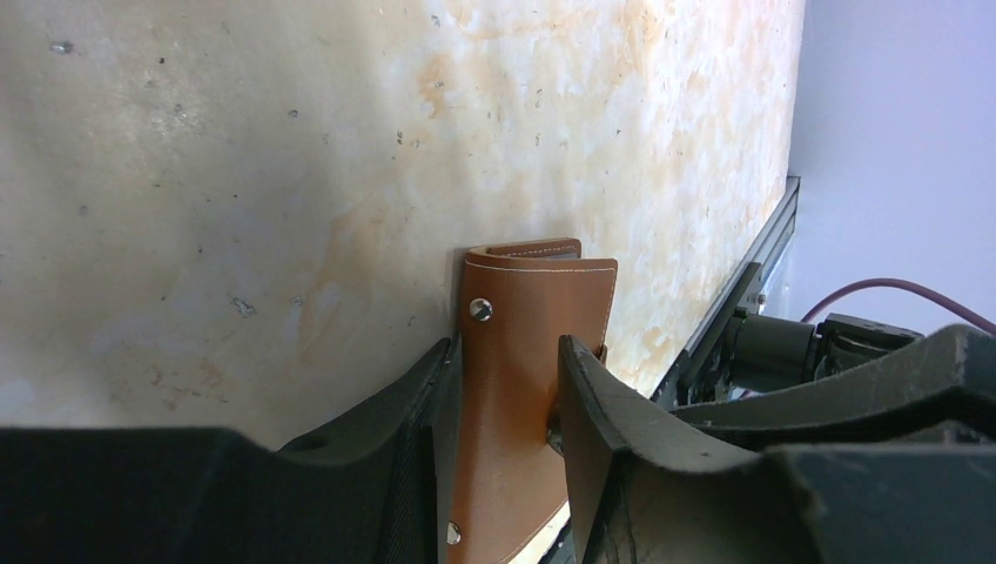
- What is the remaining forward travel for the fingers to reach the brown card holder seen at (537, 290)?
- 1.8 centimetres
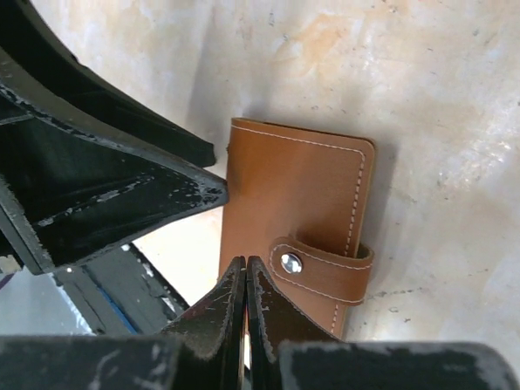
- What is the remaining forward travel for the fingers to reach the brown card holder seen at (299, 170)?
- 3.2 centimetres
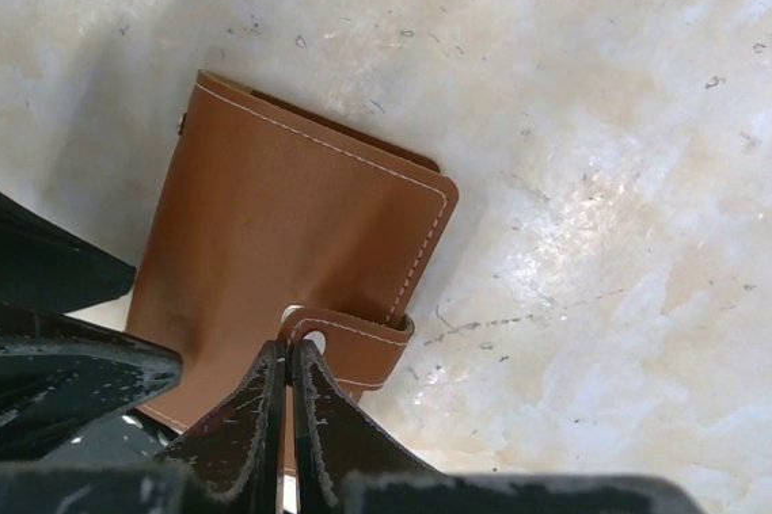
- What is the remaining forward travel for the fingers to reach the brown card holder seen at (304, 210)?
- 3.4 centimetres
